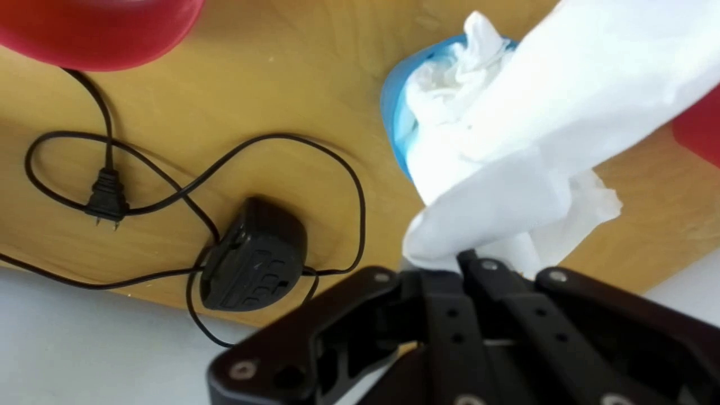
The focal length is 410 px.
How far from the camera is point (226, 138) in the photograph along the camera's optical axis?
278 mm

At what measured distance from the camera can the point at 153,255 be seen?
1.130 ft

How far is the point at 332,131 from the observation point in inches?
11.13

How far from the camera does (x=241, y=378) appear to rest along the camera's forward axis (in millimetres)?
83

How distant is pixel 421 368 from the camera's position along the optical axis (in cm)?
8.6

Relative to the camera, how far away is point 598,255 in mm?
411

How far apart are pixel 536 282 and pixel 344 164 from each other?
0.617 feet

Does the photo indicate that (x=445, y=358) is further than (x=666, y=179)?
No

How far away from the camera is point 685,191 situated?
1.190 feet

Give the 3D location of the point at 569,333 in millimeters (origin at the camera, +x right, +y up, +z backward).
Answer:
(45, -28, -90)

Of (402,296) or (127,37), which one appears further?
(127,37)

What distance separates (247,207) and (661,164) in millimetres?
332

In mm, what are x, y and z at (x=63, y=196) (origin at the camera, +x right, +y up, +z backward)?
(-214, 6, -295)

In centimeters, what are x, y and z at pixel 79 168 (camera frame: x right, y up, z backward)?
(-19.4, 2.4, -28.1)

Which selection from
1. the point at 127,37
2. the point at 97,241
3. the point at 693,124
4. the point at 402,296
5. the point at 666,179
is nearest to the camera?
the point at 402,296

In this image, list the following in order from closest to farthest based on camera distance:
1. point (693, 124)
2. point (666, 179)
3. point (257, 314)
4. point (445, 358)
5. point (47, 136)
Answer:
point (445, 358), point (47, 136), point (693, 124), point (666, 179), point (257, 314)

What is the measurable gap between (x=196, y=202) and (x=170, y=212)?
24mm

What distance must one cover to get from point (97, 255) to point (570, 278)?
354 mm

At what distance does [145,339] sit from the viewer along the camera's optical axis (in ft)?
1.215

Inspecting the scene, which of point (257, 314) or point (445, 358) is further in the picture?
point (257, 314)

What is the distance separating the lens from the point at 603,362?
78 millimetres

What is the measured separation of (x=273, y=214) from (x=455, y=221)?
0.661 ft

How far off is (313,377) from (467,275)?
2.34 inches
